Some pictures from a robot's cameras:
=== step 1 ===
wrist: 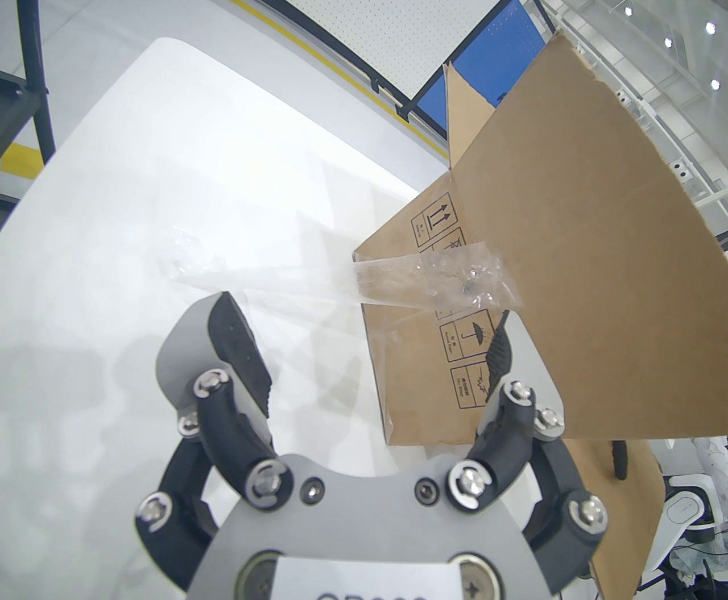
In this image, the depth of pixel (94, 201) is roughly 0.200 metres.
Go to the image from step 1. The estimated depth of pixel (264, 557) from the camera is 0.049 metres.
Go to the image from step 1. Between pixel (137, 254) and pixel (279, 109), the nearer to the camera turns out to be pixel (137, 254).
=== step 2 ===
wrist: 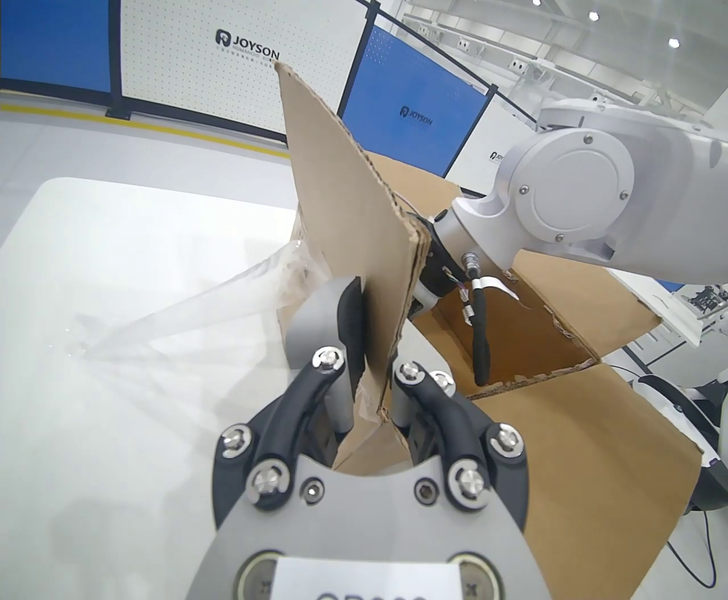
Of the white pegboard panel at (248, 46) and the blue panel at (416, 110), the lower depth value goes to the white pegboard panel.
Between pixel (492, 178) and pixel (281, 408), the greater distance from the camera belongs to pixel (492, 178).
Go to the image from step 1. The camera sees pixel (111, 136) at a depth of 0.225 metres.
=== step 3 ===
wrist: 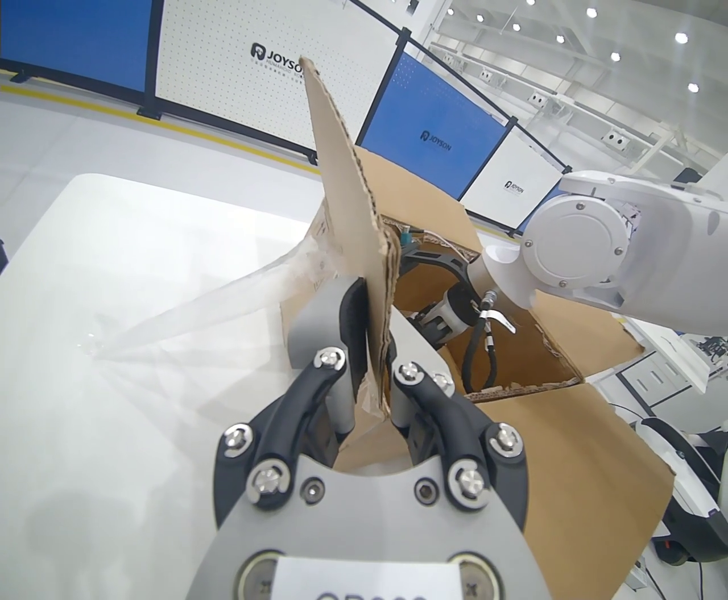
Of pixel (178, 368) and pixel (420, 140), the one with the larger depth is pixel (420, 140).
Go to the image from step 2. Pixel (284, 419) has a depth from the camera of 0.071 metres.
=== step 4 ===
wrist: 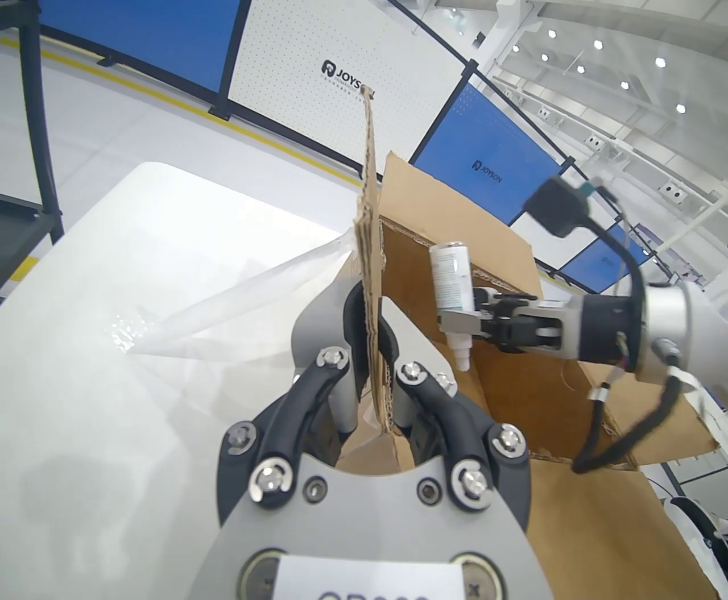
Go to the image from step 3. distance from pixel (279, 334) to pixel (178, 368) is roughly 0.119 metres
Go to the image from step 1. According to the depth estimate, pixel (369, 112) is 1.914 metres from the camera.
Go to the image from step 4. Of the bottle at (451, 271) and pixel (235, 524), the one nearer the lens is pixel (235, 524).
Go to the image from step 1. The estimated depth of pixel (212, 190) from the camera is 0.271 metres.
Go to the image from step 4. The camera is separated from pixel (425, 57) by 1.856 metres.
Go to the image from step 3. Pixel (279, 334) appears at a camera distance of 0.359 metres.
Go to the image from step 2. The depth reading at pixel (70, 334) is 0.253 metres.
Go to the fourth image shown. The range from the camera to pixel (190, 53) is 1.624 metres.
